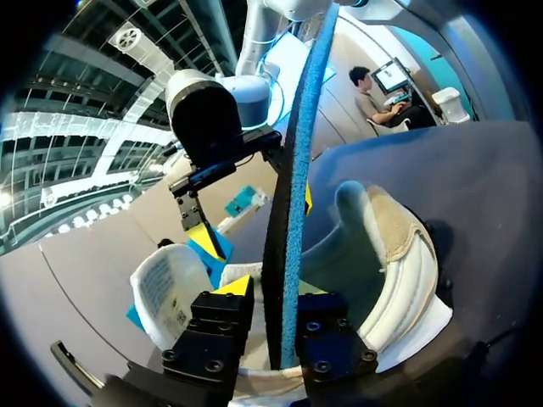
depth of the point at (180, 228) = 233cm
true distance the point at (155, 129) to the point at (315, 148) = 550cm
the point at (268, 170) camera distance = 224cm
